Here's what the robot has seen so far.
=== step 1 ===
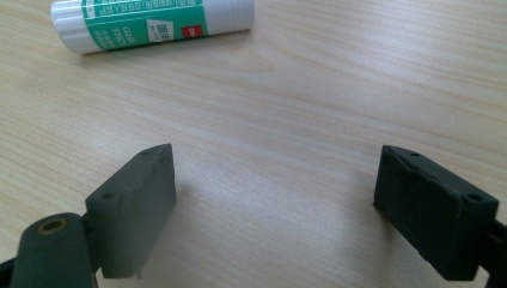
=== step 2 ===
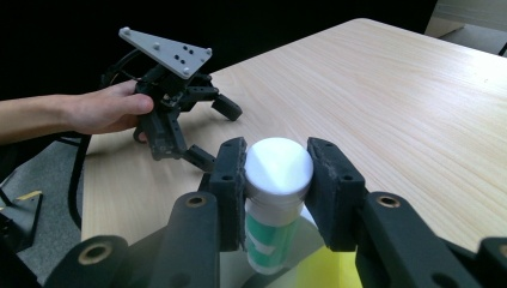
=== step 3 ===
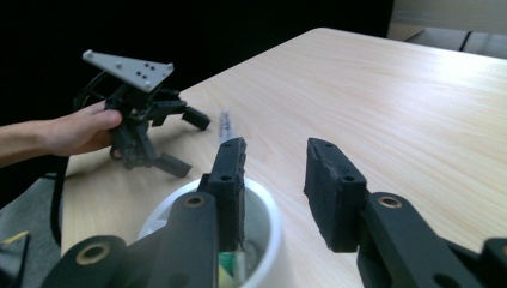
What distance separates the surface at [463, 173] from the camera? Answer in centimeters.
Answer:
24.3
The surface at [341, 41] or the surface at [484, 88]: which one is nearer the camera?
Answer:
surface at [484, 88]
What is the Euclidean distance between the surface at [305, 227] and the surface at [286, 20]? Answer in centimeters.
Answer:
94.4
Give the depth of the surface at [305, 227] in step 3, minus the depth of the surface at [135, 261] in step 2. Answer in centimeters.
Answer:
18.1
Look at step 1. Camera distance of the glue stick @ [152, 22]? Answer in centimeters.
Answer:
12.8
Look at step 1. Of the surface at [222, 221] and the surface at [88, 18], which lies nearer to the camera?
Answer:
surface at [222, 221]
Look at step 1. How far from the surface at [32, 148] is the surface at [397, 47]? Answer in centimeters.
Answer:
18.8
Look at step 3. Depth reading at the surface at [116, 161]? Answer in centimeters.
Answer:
38.6
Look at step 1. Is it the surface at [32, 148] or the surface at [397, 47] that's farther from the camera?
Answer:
surface at [397, 47]
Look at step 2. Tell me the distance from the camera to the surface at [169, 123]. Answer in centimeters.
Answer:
28.6
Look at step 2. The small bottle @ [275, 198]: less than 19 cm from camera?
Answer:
yes
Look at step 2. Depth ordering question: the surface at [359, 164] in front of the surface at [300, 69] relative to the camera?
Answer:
yes
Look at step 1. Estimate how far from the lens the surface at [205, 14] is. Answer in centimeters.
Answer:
13.0
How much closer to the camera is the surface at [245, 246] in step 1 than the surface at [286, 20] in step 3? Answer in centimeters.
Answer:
90.5
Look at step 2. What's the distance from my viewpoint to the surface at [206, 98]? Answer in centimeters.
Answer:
35.5
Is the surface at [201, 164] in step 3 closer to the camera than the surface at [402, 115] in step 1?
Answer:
no
